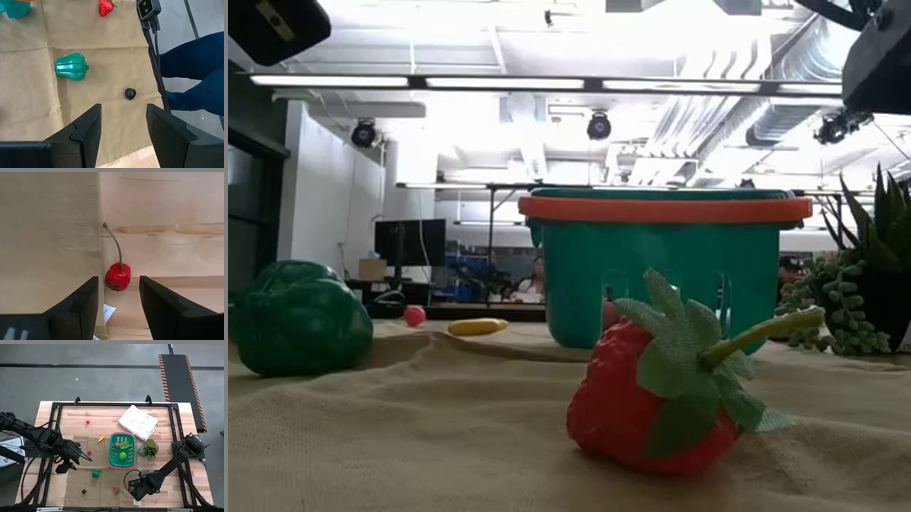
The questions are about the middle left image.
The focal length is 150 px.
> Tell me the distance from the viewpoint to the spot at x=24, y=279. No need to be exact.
Approx. 14 cm.
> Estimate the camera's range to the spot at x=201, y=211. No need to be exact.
Approx. 11 cm.
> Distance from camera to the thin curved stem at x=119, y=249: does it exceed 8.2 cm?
Yes.
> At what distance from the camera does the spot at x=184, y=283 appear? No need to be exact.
Approx. 13 cm.
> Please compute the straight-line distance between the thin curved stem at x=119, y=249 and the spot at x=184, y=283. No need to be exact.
Approx. 6 cm.
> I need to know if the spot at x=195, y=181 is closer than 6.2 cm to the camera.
No.
